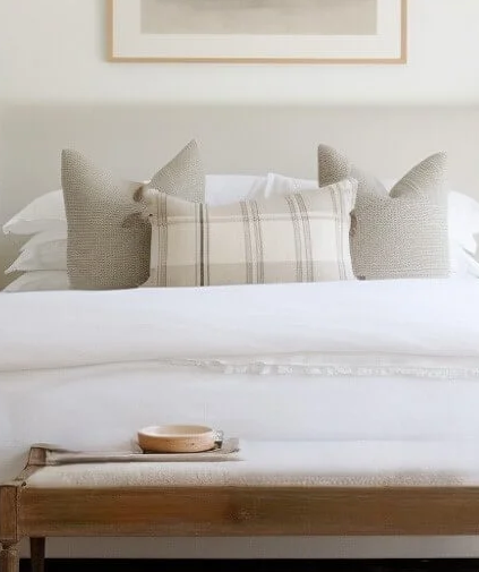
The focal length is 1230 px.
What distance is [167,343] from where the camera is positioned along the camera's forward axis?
8.77 feet

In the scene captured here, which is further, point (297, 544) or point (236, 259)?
point (236, 259)

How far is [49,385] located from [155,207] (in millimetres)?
1147

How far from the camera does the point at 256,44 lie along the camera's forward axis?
482cm

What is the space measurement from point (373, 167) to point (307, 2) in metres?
0.71

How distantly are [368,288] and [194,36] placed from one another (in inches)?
83.4

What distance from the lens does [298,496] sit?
7.54ft

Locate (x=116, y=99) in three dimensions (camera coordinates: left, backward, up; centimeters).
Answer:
(49, -482, 74)

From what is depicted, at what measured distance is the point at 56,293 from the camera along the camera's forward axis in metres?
3.01

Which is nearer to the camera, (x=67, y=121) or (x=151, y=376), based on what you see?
(x=151, y=376)

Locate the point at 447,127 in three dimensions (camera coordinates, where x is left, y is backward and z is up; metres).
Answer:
(-0.80, -4.77, 0.61)

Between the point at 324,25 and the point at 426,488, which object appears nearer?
the point at 426,488

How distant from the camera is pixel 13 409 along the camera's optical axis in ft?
8.63

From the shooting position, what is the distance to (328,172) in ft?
13.6

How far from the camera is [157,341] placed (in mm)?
2675

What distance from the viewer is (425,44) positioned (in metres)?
4.87

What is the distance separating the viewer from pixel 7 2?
4.77 m

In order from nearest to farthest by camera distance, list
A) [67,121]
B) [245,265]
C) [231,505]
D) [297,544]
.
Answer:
[231,505] < [297,544] < [245,265] < [67,121]

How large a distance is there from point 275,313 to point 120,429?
1.42 ft

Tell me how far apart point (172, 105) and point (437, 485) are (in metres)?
2.71

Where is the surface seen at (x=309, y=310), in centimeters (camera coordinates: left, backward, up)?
(-16, -277, -5)

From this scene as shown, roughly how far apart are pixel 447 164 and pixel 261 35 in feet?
3.00

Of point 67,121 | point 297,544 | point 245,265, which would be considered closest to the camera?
point 297,544
